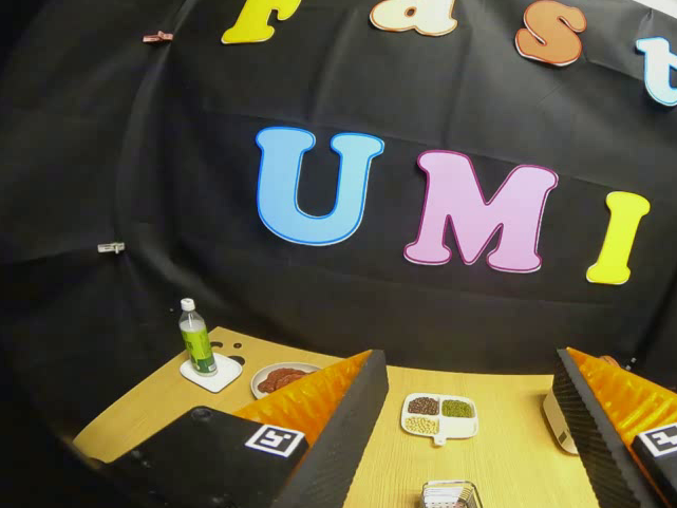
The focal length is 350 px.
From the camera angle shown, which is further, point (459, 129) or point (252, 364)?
point (252, 364)

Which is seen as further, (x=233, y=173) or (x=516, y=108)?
(x=233, y=173)

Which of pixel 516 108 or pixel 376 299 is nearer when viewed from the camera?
pixel 516 108

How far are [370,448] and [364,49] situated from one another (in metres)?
1.021

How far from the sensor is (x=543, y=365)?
32.89 inches

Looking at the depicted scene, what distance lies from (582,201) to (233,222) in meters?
0.955

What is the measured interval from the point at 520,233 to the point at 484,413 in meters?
0.504

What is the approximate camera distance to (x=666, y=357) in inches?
26.57

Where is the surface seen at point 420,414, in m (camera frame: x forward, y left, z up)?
(0.662, -0.141, -0.398)

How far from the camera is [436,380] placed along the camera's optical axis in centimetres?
81.9

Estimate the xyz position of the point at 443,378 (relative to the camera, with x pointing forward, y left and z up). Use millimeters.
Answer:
(828, -244, -379)

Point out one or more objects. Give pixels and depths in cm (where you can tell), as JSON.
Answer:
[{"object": "green-labelled clear plastic bottle", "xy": [195, 338]}, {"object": "light wooden table", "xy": [511, 471], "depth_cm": 45.0}, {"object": "wire cutlery holder", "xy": [450, 507]}]

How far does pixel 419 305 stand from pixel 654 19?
3.950ft

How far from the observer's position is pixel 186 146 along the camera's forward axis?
3.246 ft

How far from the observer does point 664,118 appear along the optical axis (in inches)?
20.99

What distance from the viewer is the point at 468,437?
0.566 metres

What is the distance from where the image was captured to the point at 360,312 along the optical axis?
3.100ft

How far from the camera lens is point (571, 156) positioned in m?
0.656
